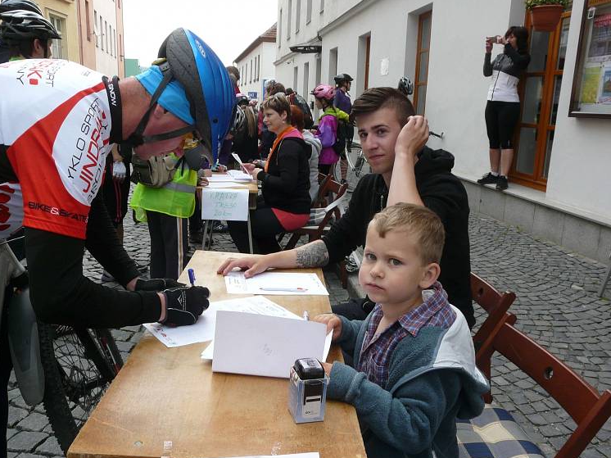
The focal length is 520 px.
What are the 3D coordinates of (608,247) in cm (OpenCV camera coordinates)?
(282, 17, 476)

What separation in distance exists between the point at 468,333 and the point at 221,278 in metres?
1.14

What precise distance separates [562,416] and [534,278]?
2.06 metres

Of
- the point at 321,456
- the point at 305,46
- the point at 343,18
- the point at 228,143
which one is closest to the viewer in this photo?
the point at 321,456

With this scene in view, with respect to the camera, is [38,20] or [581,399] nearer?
[581,399]

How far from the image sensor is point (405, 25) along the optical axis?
10.5m

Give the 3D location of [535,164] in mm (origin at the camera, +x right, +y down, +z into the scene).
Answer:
(2913, -820, 6511)

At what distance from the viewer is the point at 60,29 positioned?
22095 mm

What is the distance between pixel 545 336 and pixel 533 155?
391 cm

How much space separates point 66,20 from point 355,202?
23.6 m

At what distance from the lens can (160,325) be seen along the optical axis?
1706mm

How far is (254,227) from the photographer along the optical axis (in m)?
4.75

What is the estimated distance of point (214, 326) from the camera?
68.4 inches

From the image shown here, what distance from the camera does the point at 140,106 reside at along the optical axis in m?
1.51

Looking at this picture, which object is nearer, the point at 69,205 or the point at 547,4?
the point at 69,205

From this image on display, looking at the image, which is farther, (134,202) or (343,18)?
(343,18)

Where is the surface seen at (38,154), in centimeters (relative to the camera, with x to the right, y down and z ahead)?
(-64, -18, 123)

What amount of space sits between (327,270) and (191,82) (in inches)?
152

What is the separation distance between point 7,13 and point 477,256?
4447 mm

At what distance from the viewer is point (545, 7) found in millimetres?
5536

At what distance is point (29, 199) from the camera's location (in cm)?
121

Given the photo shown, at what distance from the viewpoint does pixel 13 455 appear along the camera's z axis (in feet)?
7.78

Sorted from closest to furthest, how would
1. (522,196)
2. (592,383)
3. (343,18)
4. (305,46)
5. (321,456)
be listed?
(321,456) → (592,383) → (522,196) → (343,18) → (305,46)
